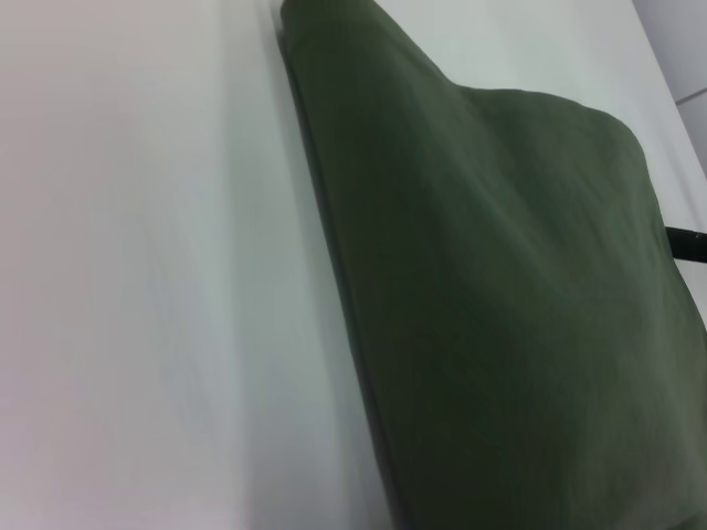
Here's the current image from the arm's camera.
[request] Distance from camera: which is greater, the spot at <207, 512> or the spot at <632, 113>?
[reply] spot at <632, 113>
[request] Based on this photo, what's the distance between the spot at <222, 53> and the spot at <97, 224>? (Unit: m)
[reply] 0.080
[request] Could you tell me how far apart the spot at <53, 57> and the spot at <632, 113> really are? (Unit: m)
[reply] 0.546
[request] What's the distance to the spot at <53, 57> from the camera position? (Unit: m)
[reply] 0.162
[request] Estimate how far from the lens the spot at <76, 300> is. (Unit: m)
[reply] 0.145
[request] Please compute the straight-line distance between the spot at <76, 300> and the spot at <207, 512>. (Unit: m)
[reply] 0.055
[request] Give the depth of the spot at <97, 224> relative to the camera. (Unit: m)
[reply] 0.155
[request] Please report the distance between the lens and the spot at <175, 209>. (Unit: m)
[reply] 0.173
